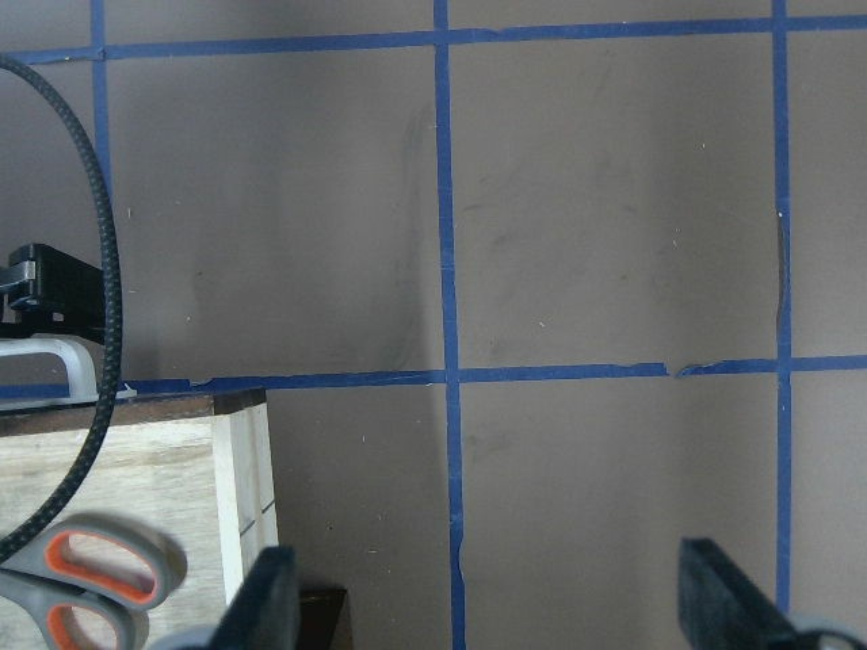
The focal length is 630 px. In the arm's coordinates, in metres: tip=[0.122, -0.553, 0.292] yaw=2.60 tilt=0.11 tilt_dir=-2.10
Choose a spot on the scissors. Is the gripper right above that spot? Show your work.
Scissors: pixel (56, 581)
Spot straight below the gripper: (458, 409)
Offset right in the image: about -0.220 m
Offset up in the image: about -0.072 m
Image right, in the arm's axes = (cos(yaw), sin(yaw)) = (cos(2.60), sin(2.60)) = (-0.857, 0.516)
Image up, in the arm's axes = (-sin(yaw), cos(yaw)) = (-0.516, -0.857)
Move = offset right * image right + offset up * image up = -0.220 * (-0.857, 0.516) + (-0.072) * (-0.516, -0.857) = (0.226, -0.052) m
New position = tip + move = (0.122, -0.553) + (0.226, -0.052) = (0.348, -0.605) m
Length of the move = sqrt(0.226^2 + (-0.052)^2) = 0.232 m
Lined up (within 0.02 m)? 0.232 >= 0.02, so no
